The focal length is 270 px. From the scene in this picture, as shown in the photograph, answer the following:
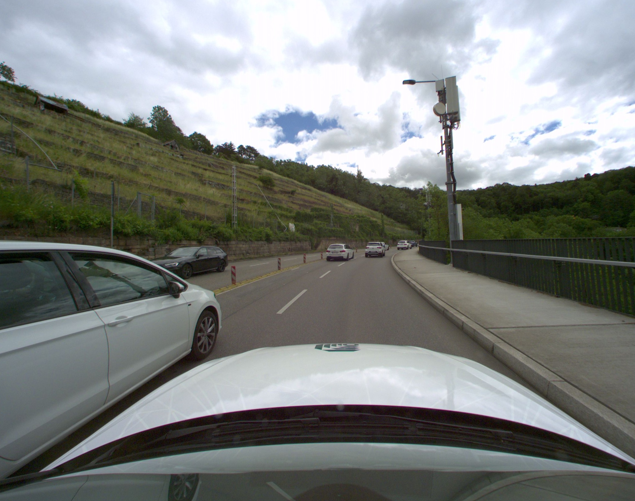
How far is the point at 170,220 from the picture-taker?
18.2 m

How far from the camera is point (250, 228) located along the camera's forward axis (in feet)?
93.0

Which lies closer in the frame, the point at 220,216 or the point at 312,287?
the point at 312,287

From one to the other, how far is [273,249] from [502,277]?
2509 centimetres

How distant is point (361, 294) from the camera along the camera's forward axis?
8.06 meters

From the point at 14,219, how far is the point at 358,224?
57.8 m

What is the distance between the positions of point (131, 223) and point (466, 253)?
17.0m

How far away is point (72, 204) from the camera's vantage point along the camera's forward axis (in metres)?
12.9

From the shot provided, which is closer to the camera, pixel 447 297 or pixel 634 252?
pixel 634 252

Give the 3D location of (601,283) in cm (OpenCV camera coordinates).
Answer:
(522, 60, 464)

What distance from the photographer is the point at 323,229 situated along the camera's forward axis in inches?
1801

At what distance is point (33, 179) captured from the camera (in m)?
15.2

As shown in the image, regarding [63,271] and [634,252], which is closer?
[63,271]

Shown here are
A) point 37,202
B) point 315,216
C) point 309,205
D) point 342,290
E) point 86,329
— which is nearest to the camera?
point 86,329

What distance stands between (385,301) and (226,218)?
69.6 ft

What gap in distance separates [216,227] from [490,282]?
19.7 metres

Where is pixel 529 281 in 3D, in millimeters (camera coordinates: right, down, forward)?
(5550, 786, 6713)

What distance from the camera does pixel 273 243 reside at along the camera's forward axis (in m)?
30.8

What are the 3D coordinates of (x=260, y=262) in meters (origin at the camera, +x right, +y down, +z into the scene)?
(-4.52, 0.95, 21.78)

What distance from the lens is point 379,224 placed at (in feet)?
244

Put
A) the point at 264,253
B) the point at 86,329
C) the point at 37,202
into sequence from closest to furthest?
the point at 86,329 < the point at 37,202 < the point at 264,253

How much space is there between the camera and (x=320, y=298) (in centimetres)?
761

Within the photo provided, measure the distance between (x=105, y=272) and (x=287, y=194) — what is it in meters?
56.9
